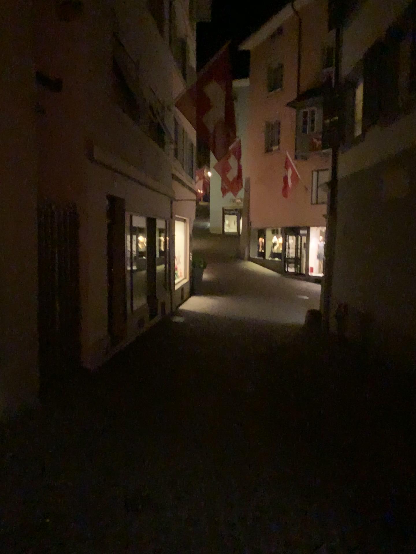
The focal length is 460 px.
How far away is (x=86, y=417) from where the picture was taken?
13.9ft

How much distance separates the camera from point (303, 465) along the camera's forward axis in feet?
11.5

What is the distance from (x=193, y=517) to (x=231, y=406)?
1985 millimetres

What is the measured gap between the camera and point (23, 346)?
4.48m

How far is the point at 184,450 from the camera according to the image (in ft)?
12.1

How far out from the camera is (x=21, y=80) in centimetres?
426

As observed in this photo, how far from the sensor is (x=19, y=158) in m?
4.27

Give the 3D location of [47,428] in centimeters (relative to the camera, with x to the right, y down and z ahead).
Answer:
(-137, 136, 395)

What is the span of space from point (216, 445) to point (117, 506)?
112cm

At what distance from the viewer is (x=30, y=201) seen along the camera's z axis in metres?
4.45

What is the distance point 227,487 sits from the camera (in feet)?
10.3

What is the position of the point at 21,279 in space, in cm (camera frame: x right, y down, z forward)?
(-178, 8, 443)

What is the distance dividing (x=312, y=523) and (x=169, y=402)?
228cm

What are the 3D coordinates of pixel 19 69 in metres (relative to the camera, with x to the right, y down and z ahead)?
(-1.72, -1.85, 4.22)

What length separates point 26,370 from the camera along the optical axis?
451 centimetres
